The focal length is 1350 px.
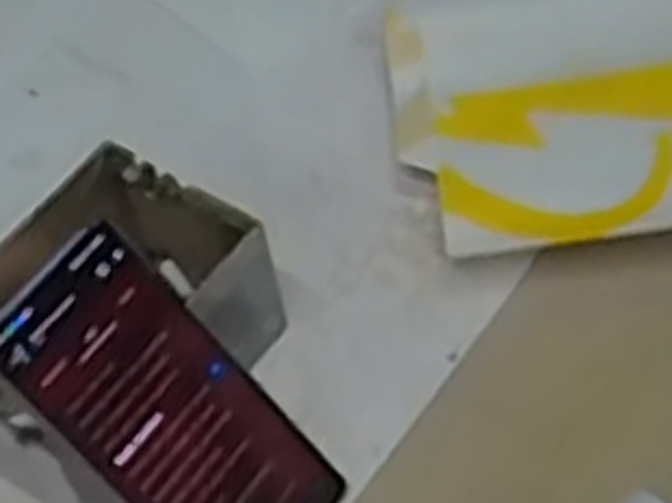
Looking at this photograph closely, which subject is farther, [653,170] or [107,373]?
[653,170]

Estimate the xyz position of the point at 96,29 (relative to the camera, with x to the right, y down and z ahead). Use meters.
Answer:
(-0.138, -0.128, 0.779)

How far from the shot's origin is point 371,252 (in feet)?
2.249

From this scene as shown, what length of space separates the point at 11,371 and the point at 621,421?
0.262 m

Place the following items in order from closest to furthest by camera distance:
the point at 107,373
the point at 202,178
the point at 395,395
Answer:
1. the point at 107,373
2. the point at 395,395
3. the point at 202,178

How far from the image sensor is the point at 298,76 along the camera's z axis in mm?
760

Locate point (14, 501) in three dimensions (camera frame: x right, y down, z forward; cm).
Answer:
(-14.4, 11.2, 62.0)

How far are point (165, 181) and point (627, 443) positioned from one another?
23.7cm

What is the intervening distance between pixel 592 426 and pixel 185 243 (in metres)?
0.210

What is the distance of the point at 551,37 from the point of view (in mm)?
761

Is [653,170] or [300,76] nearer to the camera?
[653,170]

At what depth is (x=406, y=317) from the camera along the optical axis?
657 millimetres

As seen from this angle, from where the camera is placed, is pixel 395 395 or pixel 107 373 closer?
pixel 107 373

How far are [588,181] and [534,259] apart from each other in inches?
2.51

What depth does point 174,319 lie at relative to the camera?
55.8 centimetres

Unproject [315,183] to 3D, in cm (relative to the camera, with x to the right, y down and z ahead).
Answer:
(-1.1, -3.6, 71.4)

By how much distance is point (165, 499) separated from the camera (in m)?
0.550

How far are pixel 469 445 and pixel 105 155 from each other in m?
0.212

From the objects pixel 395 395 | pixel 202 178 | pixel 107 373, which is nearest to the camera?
pixel 107 373

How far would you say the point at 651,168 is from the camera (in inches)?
26.43

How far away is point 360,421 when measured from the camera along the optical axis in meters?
0.621

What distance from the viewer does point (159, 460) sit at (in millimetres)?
550

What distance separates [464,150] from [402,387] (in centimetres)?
13.1
